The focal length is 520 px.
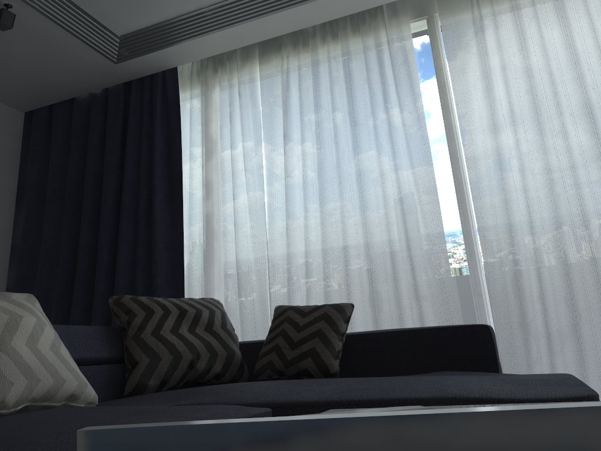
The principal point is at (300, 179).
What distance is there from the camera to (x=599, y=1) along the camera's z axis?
2.90 m

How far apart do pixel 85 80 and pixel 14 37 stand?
2.11 feet

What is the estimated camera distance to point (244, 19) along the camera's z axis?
344 cm

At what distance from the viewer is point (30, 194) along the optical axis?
4145 millimetres

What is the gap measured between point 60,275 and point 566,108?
353cm

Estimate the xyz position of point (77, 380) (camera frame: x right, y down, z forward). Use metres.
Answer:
(-0.69, 0.62, 1.61)

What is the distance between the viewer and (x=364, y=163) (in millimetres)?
3228

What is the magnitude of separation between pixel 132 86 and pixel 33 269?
1604 mm

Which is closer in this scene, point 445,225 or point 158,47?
point 445,225

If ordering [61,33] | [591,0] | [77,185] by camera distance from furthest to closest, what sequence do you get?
1. [77,185]
2. [61,33]
3. [591,0]

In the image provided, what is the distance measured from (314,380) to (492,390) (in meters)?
0.64

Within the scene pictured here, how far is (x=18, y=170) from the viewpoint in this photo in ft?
14.1

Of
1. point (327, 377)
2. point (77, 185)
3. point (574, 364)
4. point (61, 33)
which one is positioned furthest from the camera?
point (77, 185)

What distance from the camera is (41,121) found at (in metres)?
4.34

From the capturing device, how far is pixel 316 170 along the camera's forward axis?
11.1 ft

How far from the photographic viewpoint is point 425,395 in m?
1.40

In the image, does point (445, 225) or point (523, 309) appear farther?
point (445, 225)

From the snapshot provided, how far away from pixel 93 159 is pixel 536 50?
3.18 metres

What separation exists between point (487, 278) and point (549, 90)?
1.10m

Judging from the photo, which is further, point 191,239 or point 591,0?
point 191,239

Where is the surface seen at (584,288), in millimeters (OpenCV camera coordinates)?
(1413, 541, 2577)

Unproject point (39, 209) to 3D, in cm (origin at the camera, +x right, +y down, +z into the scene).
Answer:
(-208, 24, 413)

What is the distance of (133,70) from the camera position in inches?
155
